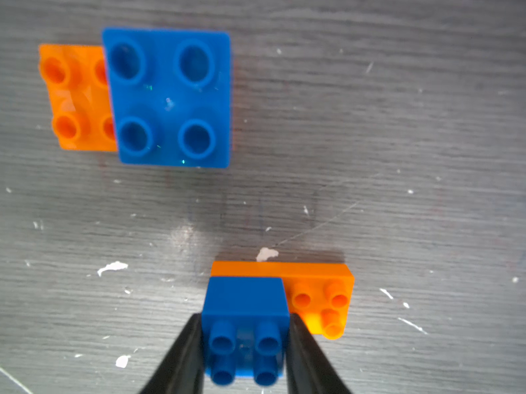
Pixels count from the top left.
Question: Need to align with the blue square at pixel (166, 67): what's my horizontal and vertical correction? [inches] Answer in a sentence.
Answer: That's 0.9 inches left and 3.5 inches up.

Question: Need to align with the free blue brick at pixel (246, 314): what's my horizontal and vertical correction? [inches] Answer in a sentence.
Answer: That's 0.1 inches left and 0.6 inches up.

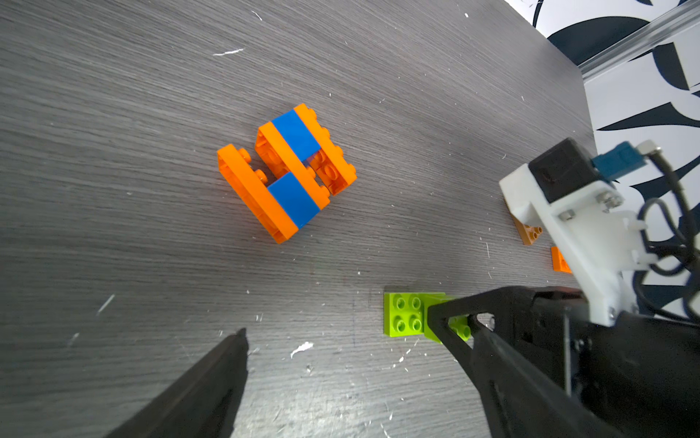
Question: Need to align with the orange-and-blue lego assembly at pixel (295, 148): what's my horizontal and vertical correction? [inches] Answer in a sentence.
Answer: That's 1.6 inches left and 1.9 inches up.

